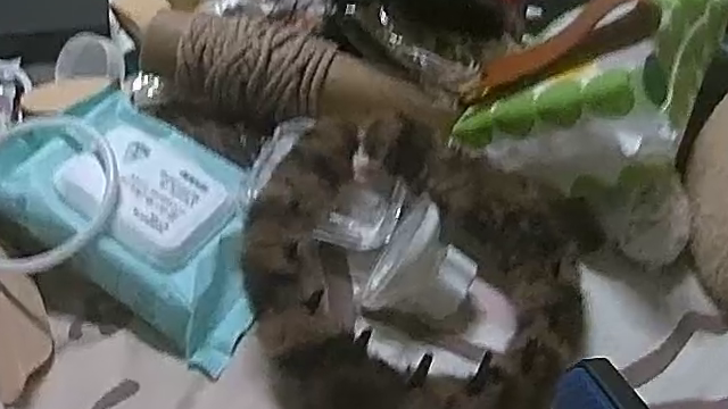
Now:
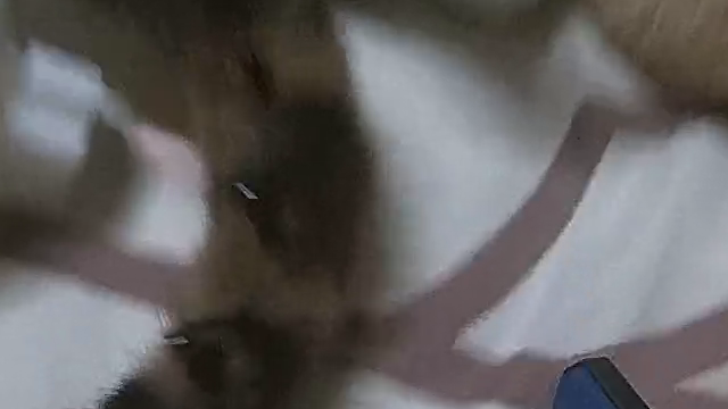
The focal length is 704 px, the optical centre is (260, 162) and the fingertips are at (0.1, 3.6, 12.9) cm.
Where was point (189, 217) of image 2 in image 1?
[501, 335]
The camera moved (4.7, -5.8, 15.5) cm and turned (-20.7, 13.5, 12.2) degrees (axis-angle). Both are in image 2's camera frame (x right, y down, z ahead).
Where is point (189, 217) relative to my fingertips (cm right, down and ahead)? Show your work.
Match in image 1: (501, 335)
Lens distortion: large, but it has little effect on this depth
With the camera's turn undone = (501, 335) rotated by (20.7, -13.5, -12.2) degrees = (327, 41)
Parallax in y = 41 - 217 = -176 px
Pixels from centre = 41 - 162 = -121 px
Depth = (focal length × move down - pixels from centre × move ahead) / parallax = (704 × (-5.8) - (-121) × 15.5) / (-176) = (-4083.2 - (-1875.5)) / (-176) = -2207.7 / (-176) = 12.5 cm
Right of the camera = (x - centre x) × depth / focal length = (189 - 260) × 12.5 / 704 = -1.3 cm
Down from the camera = (y - centre y) × depth / focal length = (217 - 162) × 12.5 / 704 = 1.0 cm
Offset = (right, down, depth) - fingertips = (-1.3, 1.0, 12.5) - (0.1, 3.6, 12.9) = (-1.4, -2.6, -0.4) cm
Between the fingers? no
